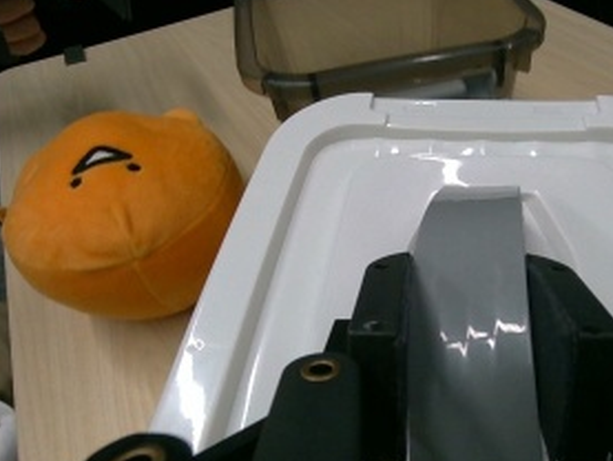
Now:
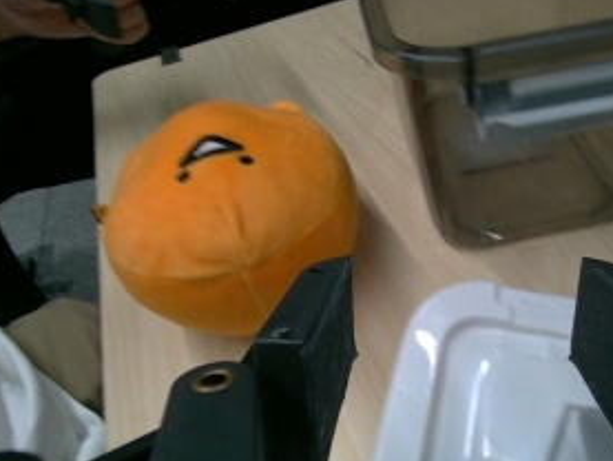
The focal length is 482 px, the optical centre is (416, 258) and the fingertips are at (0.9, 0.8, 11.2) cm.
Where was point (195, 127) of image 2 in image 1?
[86, 138]
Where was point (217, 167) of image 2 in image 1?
[107, 174]
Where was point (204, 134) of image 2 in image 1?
[95, 144]
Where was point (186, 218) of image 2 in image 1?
[79, 218]
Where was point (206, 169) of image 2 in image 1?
[97, 176]
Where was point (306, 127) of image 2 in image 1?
[194, 135]
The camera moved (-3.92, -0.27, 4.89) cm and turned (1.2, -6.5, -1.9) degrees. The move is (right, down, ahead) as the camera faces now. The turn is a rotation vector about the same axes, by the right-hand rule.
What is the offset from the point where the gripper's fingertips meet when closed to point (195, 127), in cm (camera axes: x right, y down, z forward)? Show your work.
Match in image 1: (86, 138)
Lens distortion: small, but the point shifts too little to triangulate reliably
Depth ≈ 22.1 cm
Right of the camera = (x − centre x) × depth / focal length = (195 − 416) × 22.1 / 482 = -10.1 cm
Down from the camera = (y − centre y) × depth / focal length = (127 − 258) × 22.1 / 482 = -6.0 cm
Offset = (right, down, depth) − fingertips = (-10.1, -6.0, 22.1) − (0.9, 0.8, 11.2) = (-11.0, -6.8, 10.9) cm
Is that point where the fingertips would close? no
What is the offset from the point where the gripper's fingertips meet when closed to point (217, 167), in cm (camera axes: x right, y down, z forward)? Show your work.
Match in image 1: (107, 174)
Lens distortion: small, but the point shifts too little to triangulate reliably
Depth ≈ 20.1 cm
Right of the camera = (x − centre x) × depth / focal length = (217 − 416) × 20.1 / 482 = -8.3 cm
Down from the camera = (y − centre y) × depth / focal length = (167 − 258) × 20.1 / 482 = -3.8 cm
Offset = (right, down, depth) − fingertips = (-8.3, -3.8, 20.1) − (0.9, 0.8, 11.2) = (-9.2, -4.6, 8.9) cm
Is that point where the fingertips would close? no
